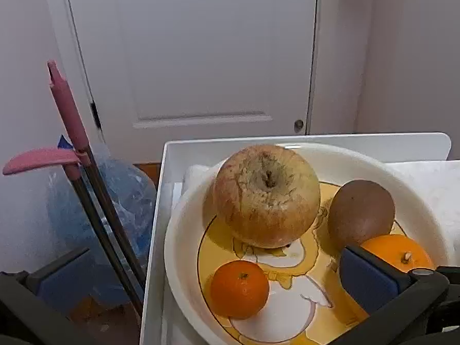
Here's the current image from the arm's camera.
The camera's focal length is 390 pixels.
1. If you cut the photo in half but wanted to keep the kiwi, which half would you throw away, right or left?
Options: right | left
left
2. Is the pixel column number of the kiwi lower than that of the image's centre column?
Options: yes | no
no
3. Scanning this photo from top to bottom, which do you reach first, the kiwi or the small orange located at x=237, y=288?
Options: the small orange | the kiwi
the kiwi
